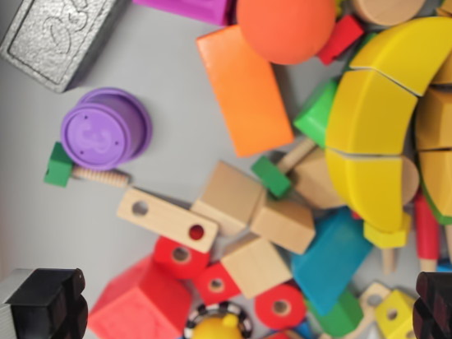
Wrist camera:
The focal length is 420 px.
**Question:** Suppose a calibration error shifted a marker from the purple cup to the orange block seen at (242, 76). In which direction is the shift, left or right?
**Answer:** right

**Question:** If a tool must reach the small yellow holed cube seen at (393, 313) from the side facing the orange block seen at (242, 76), is that right or left, from the camera's view?
**Answer:** left

**Question:** In standard pixel coordinates, does the small yellow holed cube seen at (393, 313) have a smaller x-coordinate than the purple cup?
**Answer:** no

